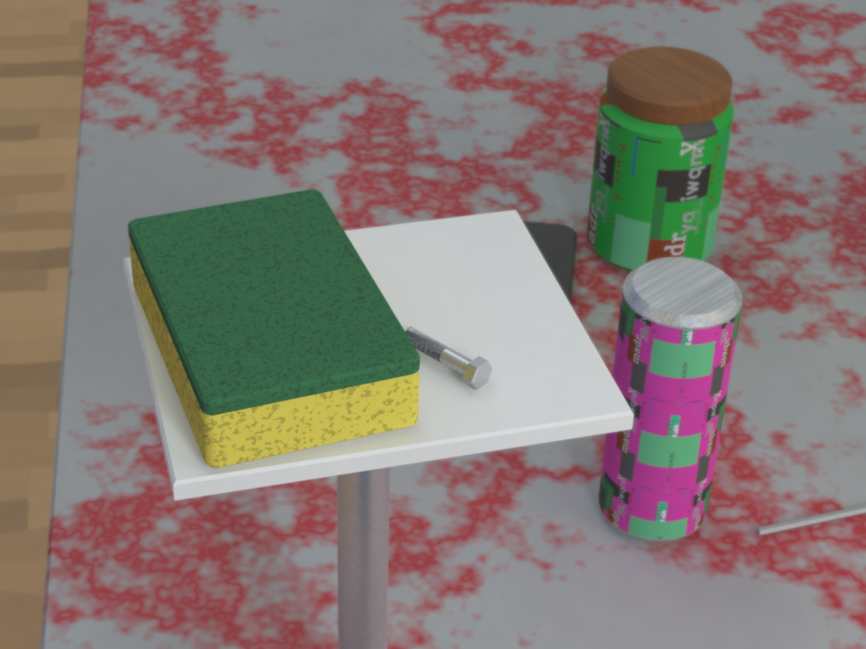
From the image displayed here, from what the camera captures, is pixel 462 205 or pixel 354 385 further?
pixel 462 205

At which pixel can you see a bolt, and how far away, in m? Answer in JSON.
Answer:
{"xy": [452, 358], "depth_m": 0.556}

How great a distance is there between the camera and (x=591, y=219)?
100.1 centimetres

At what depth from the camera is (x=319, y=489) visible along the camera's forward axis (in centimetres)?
83.5

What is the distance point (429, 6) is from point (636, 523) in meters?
0.591

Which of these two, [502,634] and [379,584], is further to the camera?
[502,634]

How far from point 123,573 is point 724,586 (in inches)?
10.99

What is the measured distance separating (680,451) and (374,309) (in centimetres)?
27.4

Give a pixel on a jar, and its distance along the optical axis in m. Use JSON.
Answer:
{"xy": [659, 156], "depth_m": 0.942}

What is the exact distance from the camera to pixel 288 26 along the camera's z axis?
124.5 centimetres

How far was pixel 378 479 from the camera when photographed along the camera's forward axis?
60.9cm

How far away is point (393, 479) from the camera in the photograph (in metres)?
0.843

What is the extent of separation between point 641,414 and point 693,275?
6.8cm

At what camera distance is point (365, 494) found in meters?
0.611

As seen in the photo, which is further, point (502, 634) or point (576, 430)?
point (502, 634)

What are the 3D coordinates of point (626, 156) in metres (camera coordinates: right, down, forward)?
(0.109, -0.094, 0.951)

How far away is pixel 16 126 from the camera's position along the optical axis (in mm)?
2672

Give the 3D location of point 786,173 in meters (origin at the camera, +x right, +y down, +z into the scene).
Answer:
(0.229, -0.098, 1.094)

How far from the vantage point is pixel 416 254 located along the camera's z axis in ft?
2.027
